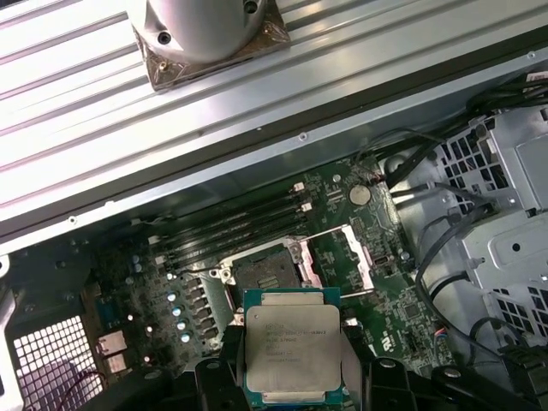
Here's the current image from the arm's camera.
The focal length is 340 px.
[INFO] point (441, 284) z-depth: 331 mm.
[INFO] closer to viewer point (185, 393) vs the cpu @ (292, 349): Point (185, 393).
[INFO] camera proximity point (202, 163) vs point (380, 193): Point (202, 163).
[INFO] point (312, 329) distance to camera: 155 mm.
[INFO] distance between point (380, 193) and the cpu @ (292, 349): 222 mm.
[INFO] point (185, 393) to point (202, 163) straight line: 122 mm.
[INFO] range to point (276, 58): 370 mm.
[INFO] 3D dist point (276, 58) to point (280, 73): 17 mm.
